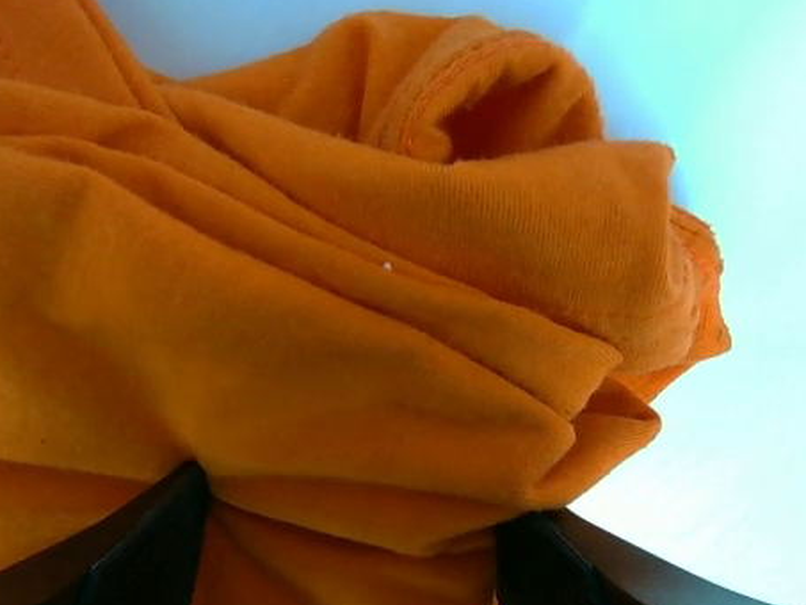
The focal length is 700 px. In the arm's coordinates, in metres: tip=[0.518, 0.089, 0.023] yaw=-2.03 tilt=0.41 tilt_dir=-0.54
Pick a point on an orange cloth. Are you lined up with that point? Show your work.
Orange cloth: at (360, 273)
Going straight down, the gripper lands at: (340, 479)
Error right in the picture ≈ 0.002 m
Error up in the picture ≈ 0.049 m
Picture right, in the arm's axes = (cos(yaw), sin(yaw)) = (cos(-2.03), sin(-2.03)) = (-0.443, -0.896)
Picture up, in the arm's axes = (-sin(yaw), cos(yaw)) = (0.896, -0.443)
Move = error right × picture right + error up × picture up = 0.002 × (-0.443, -0.896) + 0.049 × (0.896, -0.443) = (0.043, -0.023) m
Target = tip + move = (0.518, 0.089) + (0.043, -0.023) = (0.561, 0.066) m
Distance to move = √(0.043² + (-0.023)²) = 0.049 m
Lined up (within 0.02 m)? 0.049 ≥ 0.02, so no
